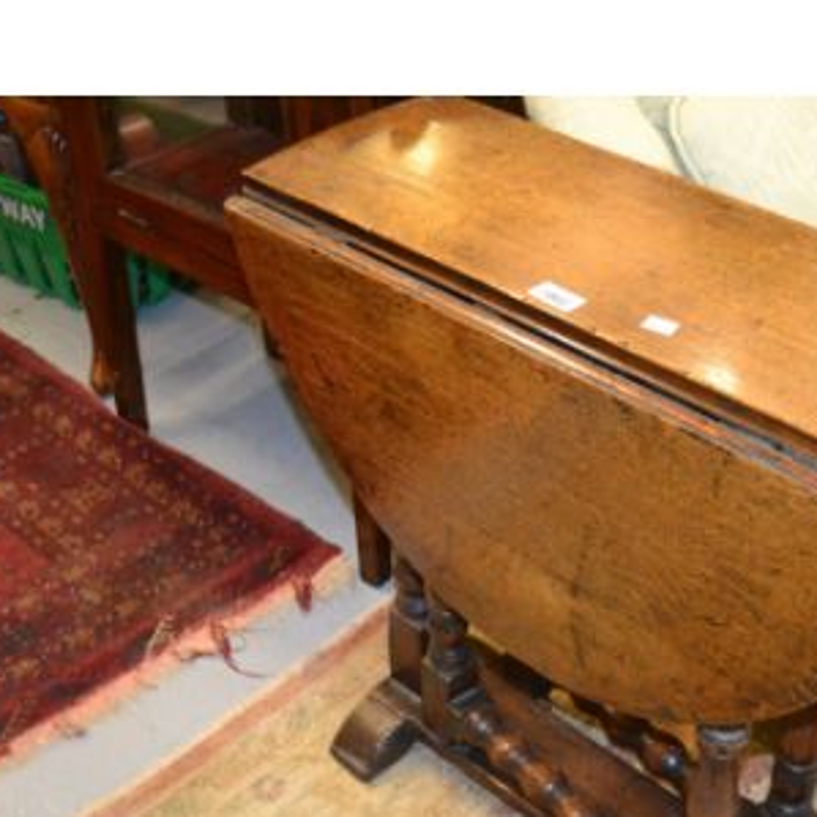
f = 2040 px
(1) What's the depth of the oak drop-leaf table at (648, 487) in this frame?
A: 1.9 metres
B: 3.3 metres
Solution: A
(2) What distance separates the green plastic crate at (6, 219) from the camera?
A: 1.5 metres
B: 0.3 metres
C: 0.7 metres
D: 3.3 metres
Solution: D
